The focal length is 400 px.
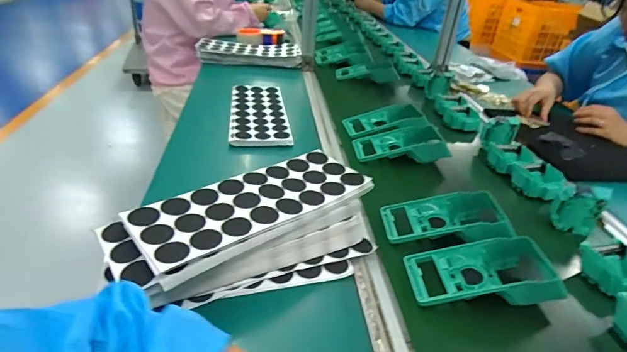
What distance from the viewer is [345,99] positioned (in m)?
1.224

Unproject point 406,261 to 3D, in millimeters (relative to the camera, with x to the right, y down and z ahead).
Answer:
(128, 118, 544)

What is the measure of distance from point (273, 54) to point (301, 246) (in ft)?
2.850

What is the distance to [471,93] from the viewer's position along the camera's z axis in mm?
1223

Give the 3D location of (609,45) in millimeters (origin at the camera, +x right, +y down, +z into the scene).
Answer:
(776, -342, 1036)

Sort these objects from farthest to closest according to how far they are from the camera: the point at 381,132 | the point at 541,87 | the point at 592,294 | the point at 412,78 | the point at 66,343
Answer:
the point at 412,78, the point at 541,87, the point at 381,132, the point at 592,294, the point at 66,343

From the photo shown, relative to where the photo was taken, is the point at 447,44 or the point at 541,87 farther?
the point at 447,44

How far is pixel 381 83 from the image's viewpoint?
3.967 feet

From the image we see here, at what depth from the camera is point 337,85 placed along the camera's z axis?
1.216 meters

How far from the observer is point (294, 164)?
59.9 centimetres

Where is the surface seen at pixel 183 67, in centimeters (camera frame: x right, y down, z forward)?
(-51.3, -42.9, 156.1)

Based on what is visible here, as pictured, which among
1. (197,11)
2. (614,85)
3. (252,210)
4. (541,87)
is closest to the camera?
(252,210)

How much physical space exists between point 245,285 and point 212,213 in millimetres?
96

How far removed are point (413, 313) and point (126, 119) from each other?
2.505 meters

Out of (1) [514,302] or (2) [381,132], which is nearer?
(1) [514,302]

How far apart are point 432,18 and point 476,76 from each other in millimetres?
897

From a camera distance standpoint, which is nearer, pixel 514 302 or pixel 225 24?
pixel 514 302

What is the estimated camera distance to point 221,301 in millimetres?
461

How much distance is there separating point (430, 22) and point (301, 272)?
1.921 m

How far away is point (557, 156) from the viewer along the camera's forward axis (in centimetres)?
85.1

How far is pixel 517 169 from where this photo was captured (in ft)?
2.467

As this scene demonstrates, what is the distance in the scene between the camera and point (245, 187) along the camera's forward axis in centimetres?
52.0

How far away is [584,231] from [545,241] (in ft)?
0.238
